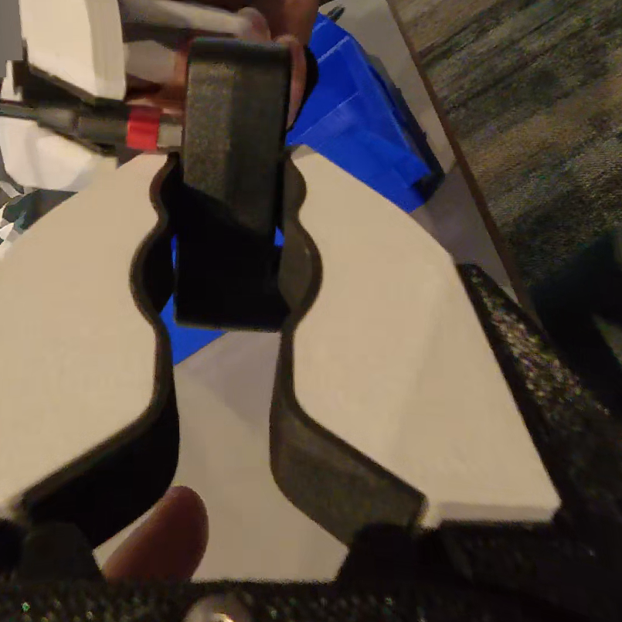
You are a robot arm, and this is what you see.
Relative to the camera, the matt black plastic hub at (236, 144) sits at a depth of 11.6 cm.
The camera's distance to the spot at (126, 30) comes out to 13.7 cm.
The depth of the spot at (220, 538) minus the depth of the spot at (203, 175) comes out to 31.6 cm.
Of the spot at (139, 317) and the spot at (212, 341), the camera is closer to the spot at (139, 317).
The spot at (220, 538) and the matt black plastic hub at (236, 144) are 36.6 cm apart.
